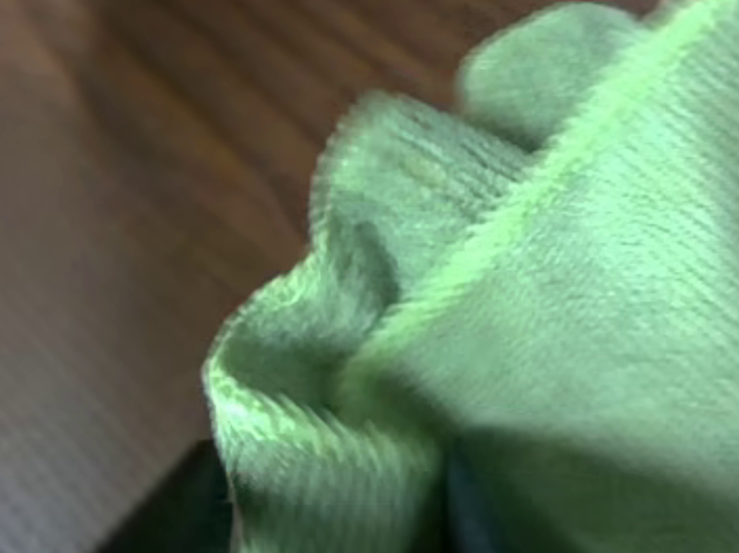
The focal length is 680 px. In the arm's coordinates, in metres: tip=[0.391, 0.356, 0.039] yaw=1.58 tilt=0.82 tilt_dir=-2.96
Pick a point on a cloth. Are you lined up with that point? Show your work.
Cloth: pixel (631, 340)
Where the gripper would land if lowered straight down: (367, 498)
Gap right in the image ≈ 0.047 m
Gap up in the image ≈ 0.023 m
Image right, in the arm's axes = (cos(yaw), sin(yaw)) = (cos(1.58), sin(1.58)) = (-0.009, 1.000)
Image up, in the arm's axes = (-sin(yaw), cos(yaw)) = (-1.000, -0.009)
Move = gap right × image right + gap up × image up = 0.047 × (-0.009, 1.000) + 0.023 × (-1.000, -0.009) = (-0.023, 0.047) m
Goal = tip + move = (0.391, 0.356) + (-0.023, 0.047) = (0.368, 0.403) m
Length of the move = √((-0.023)² + 0.047²) = 0.052 m
Lined up (within 0.02 m)? 0.052 ≥ 0.02, so no
